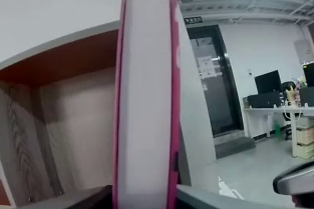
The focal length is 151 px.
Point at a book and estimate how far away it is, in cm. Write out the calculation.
Position in the image: (148, 160)
Endpoints: (113, 146), (177, 148)
Apparent span = sqrt((177 - 113)**2 + (148 - 146)**2) = 64 px
Actual span ~ 3.5 cm
Depth = focal length * actual span / apparent span = 151 * 3.5 / 64 = 8.3 cm
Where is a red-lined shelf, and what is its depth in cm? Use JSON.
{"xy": [18, 110], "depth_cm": 22.5}
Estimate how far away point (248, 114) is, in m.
2.881
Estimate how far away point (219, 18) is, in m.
2.646
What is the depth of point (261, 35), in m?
2.875
